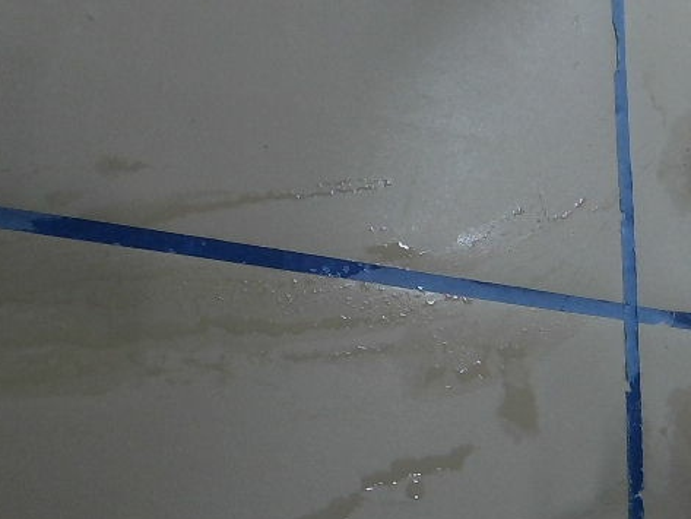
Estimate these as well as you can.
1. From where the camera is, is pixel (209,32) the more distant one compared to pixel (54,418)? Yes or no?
yes
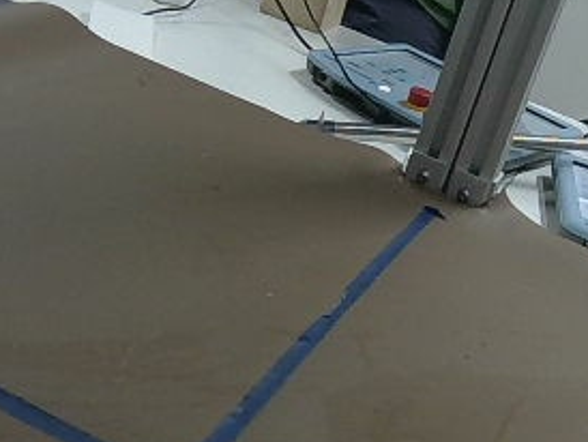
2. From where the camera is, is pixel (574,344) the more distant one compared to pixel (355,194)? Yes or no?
no
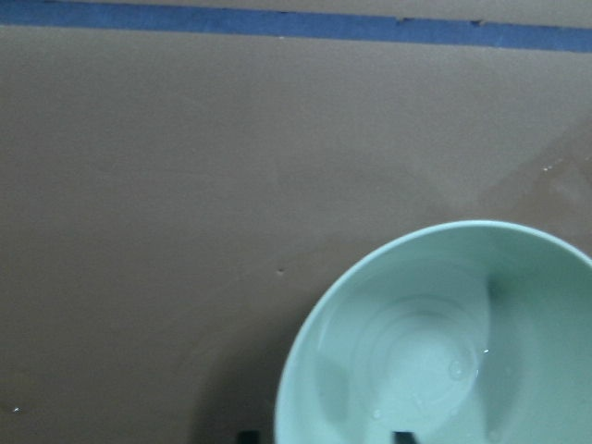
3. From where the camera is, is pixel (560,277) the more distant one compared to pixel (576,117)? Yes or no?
no
